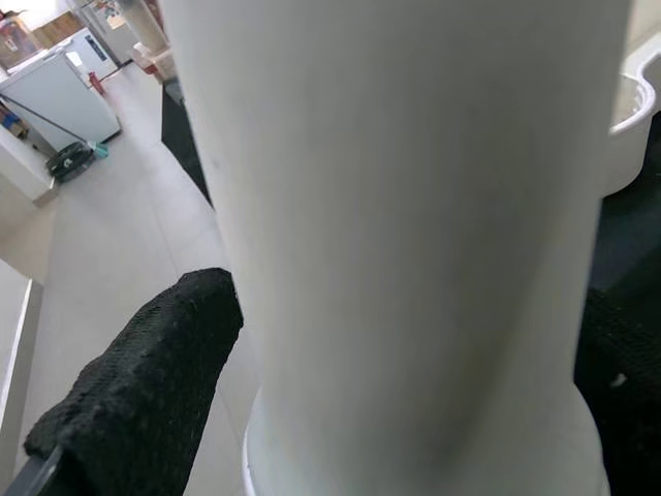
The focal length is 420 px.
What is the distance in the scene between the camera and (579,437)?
6.8 cm

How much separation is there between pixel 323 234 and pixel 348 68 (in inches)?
0.82

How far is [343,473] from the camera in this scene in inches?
2.44

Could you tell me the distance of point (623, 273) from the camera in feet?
0.576

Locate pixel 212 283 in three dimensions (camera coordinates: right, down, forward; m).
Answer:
(-0.025, 0.007, 0.087)

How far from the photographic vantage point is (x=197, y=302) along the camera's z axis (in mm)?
78

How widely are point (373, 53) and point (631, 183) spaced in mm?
212

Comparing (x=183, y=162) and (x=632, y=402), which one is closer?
(x=632, y=402)

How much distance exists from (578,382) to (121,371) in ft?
0.243

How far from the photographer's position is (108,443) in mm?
54

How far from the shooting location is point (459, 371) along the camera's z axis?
5.8 centimetres

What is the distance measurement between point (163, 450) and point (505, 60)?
6.9 cm

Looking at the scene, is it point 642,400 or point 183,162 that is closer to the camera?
point 642,400

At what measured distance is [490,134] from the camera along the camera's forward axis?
0.170 feet

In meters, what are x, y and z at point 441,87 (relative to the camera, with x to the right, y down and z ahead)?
(0.013, -0.020, 0.051)

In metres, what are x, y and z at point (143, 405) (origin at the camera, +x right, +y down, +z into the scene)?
(-0.027, 0.022, 0.059)

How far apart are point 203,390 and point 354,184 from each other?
4.8 cm

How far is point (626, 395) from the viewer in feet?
0.208

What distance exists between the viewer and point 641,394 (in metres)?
0.063

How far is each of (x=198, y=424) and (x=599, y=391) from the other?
0.223 feet

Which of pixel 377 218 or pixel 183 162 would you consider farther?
pixel 183 162
